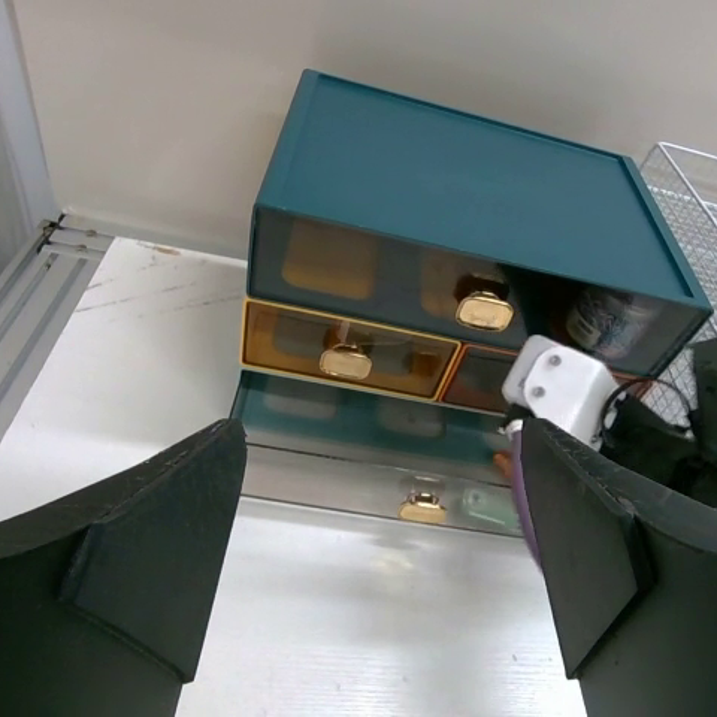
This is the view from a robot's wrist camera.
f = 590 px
Q: Camera-to-gold knob at (421, 507) range?
A: 46.0 centimetres
Q: To get my fingers lined up with the gold knob at (421, 507), which way and how far do I move sideways?
A: right: 2.2 centimetres
